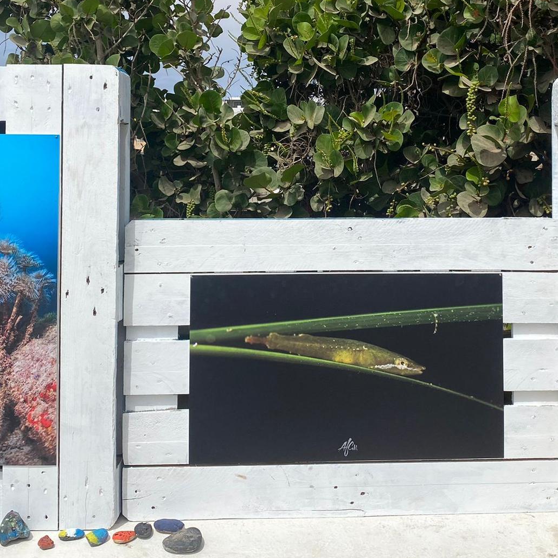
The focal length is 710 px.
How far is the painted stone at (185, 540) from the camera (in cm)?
280.5
